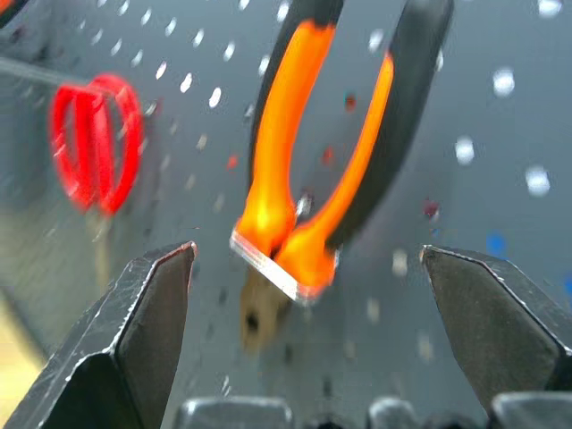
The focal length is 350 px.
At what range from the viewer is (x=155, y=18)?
19.2cm

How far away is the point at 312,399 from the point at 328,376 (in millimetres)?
16

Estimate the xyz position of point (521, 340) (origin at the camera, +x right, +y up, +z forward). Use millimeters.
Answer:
(44, -23, 65)

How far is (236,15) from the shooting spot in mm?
164

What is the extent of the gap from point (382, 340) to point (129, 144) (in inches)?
6.74

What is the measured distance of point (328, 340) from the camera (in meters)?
0.151

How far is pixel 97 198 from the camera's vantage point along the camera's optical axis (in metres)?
0.228

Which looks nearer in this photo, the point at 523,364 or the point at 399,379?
the point at 523,364

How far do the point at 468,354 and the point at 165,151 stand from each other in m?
0.172

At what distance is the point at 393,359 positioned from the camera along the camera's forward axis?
13.6 cm

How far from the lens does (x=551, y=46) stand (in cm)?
10.6

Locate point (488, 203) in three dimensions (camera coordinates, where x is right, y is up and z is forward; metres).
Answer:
(0.069, 0.004, 0.117)

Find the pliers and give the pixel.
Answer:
(361, 161)

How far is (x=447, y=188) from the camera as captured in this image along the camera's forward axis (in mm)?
122

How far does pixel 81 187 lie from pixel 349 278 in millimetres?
171

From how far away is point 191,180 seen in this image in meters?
0.188

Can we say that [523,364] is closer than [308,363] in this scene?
Yes

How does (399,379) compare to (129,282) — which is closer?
(129,282)
